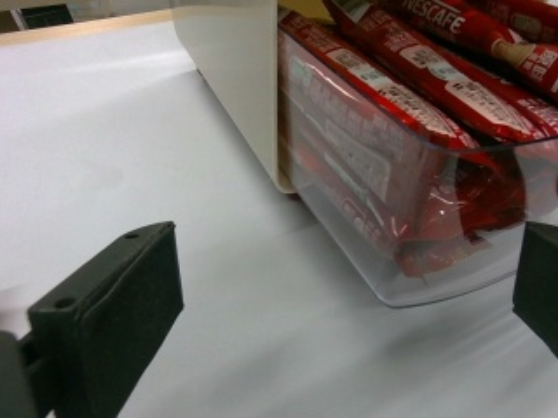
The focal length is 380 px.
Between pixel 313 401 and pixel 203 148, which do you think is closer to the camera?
pixel 313 401

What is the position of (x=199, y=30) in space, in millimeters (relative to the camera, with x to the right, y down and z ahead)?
(-39, -89, 192)

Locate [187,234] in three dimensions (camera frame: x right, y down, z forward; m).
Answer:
(-0.038, 0.011, 0.165)

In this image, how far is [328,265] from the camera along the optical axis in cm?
15.0

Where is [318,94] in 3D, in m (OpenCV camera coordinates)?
(0.011, -0.032, 0.107)

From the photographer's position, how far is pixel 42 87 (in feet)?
0.823

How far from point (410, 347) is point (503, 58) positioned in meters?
0.113

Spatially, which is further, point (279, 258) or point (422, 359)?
point (279, 258)

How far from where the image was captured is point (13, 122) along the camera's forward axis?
0.736 ft

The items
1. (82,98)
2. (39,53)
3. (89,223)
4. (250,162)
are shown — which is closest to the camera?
(89,223)

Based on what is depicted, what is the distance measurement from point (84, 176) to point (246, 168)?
77mm

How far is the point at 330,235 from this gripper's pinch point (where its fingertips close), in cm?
4.8

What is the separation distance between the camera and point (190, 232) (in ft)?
0.541

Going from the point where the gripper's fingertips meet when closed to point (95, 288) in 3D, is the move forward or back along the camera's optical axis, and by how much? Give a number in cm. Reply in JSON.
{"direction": "back", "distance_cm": 4.6}

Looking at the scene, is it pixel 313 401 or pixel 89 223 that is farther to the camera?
pixel 89 223

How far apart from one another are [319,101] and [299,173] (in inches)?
1.49

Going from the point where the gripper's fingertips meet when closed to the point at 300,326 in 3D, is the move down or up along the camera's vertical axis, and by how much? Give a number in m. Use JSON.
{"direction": "down", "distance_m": 0.034}

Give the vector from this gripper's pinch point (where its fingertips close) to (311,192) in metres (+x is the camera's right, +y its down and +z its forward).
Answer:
(-0.009, -0.014, 0.025)

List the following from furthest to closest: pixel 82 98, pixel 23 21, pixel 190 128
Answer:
pixel 23 21
pixel 82 98
pixel 190 128

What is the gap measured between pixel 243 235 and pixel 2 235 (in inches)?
3.91

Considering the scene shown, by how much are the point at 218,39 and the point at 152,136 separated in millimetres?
74

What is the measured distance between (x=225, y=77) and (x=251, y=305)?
10.1 centimetres

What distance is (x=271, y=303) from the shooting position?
14.0 cm

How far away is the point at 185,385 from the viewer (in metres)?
0.122

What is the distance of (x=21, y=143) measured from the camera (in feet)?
0.694

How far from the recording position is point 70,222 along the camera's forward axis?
6.76 inches

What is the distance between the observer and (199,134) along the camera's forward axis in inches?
8.38
